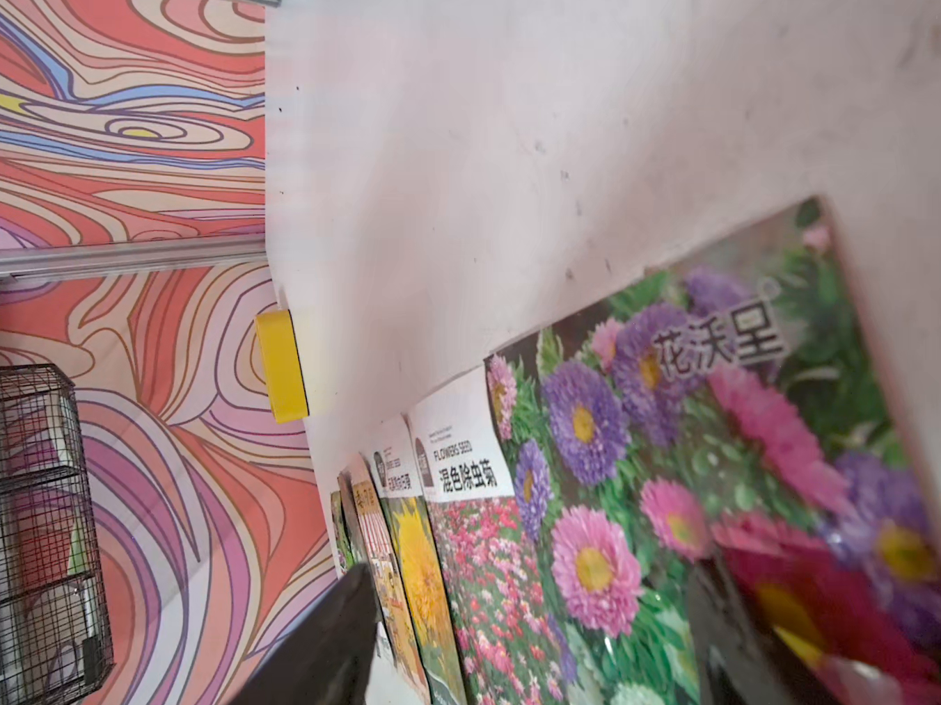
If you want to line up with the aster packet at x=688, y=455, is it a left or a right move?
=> right
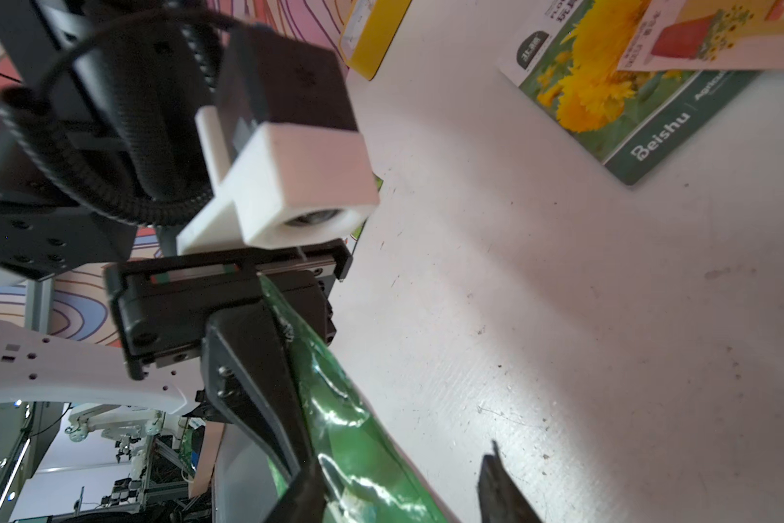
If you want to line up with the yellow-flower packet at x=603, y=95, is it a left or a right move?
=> right
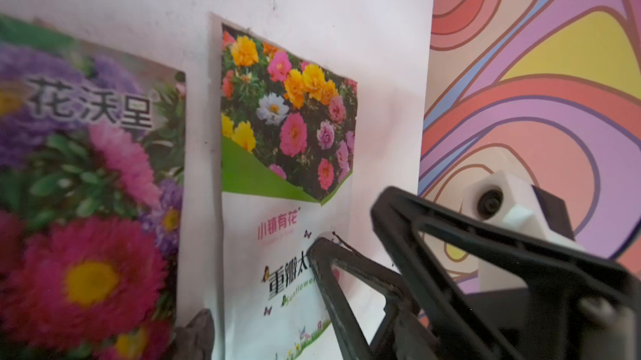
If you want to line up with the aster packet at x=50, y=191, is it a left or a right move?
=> left
